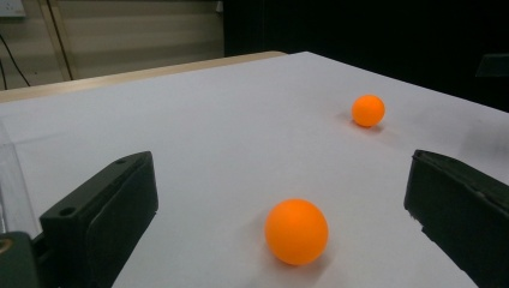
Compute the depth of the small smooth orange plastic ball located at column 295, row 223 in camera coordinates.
15.3 cm

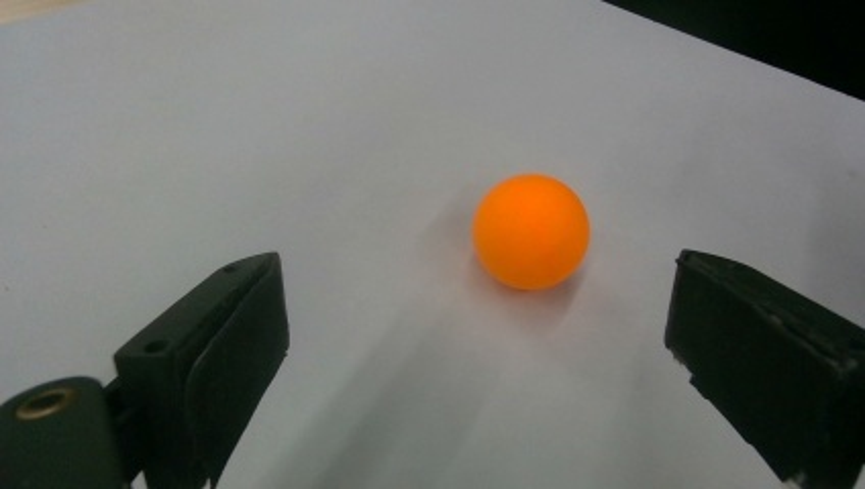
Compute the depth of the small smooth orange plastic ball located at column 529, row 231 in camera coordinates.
13.8 cm

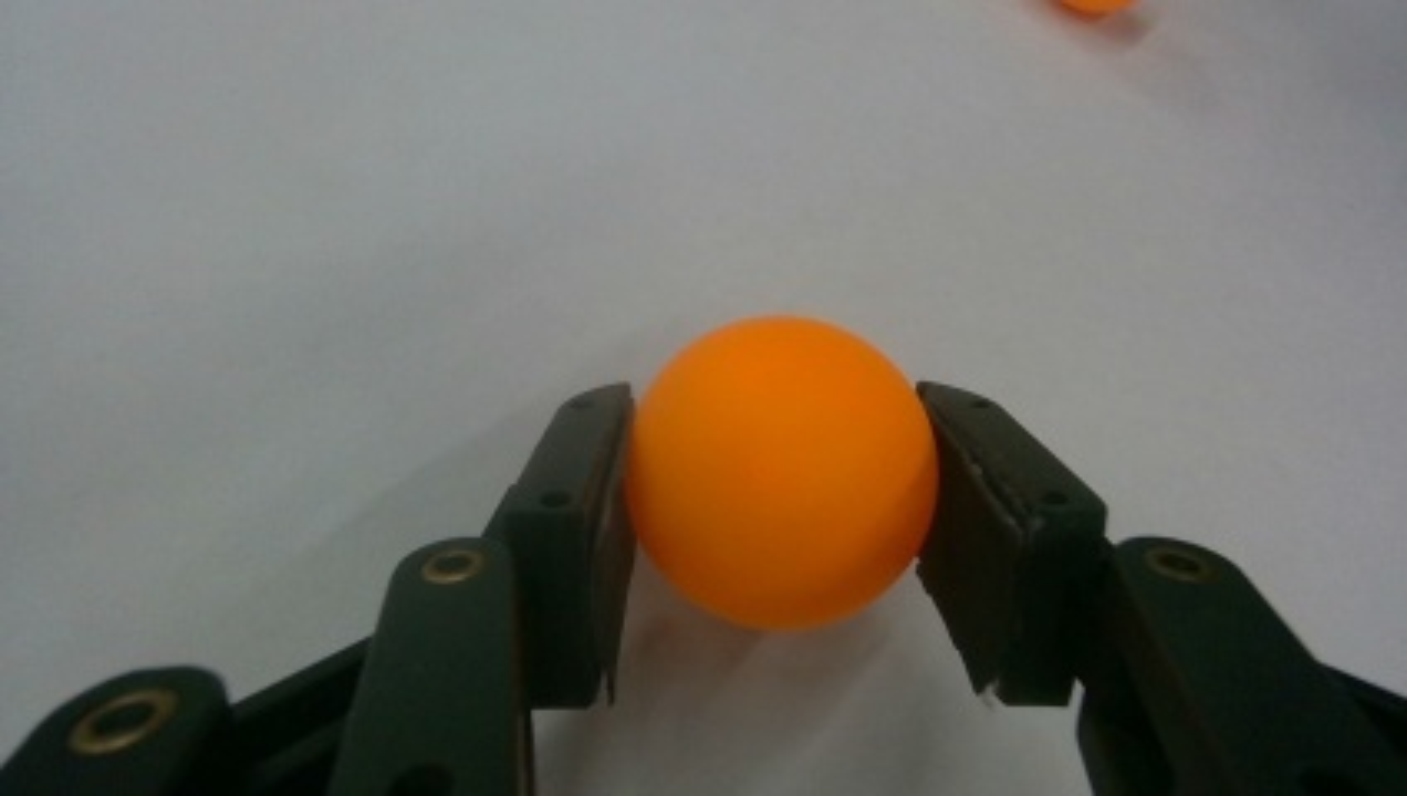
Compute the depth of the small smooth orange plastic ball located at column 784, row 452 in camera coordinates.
7.8 cm

